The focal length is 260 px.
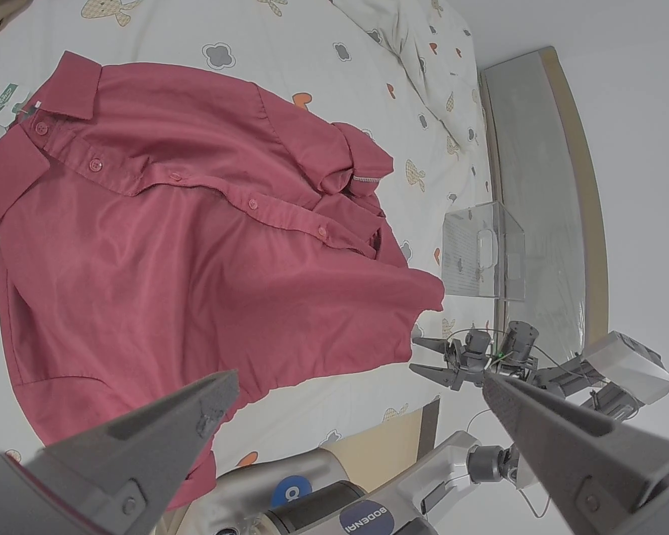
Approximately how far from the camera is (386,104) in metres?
0.490

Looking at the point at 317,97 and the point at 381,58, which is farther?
the point at 381,58

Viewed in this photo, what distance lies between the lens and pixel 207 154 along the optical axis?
247mm

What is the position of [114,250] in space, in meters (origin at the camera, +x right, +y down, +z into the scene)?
(-0.188, -0.012, 0.186)

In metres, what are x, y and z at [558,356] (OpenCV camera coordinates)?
(0.787, 0.334, 0.711)

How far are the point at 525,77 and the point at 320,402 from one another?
150.6 cm

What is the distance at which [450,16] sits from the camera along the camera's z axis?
0.678 meters

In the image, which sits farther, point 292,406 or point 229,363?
point 292,406

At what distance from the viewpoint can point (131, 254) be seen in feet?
0.636

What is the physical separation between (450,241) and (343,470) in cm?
65.2

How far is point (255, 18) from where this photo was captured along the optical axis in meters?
0.292

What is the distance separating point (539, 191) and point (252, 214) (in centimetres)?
107.6

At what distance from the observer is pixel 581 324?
66.5 cm

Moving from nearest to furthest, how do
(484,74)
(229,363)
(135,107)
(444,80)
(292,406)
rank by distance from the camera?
(135,107) → (229,363) → (292,406) → (444,80) → (484,74)

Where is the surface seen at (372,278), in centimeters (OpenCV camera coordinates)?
(5.3, 1.6, 36.3)

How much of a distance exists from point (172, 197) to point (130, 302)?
0.100 metres

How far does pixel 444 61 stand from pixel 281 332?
0.874 meters

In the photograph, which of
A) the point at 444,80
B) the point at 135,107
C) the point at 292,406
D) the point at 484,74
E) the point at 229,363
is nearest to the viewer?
the point at 135,107

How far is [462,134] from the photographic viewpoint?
0.661m

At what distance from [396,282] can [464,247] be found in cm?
28.7

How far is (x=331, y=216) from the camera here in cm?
34.8

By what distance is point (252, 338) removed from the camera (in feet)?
0.955
